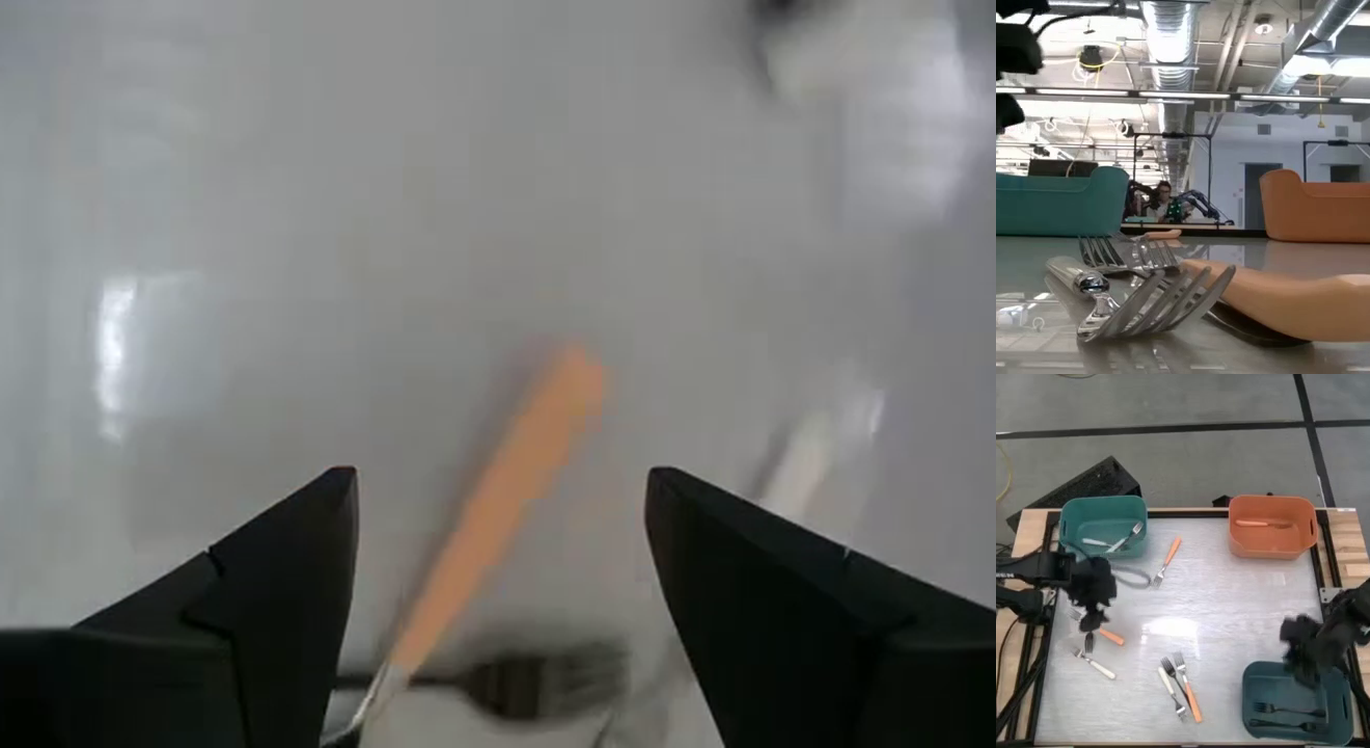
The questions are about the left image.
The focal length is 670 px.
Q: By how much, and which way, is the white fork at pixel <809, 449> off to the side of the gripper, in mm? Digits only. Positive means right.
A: 151
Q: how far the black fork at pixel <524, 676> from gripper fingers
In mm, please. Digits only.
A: 172
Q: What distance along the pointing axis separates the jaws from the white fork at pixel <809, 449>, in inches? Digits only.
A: 6.7
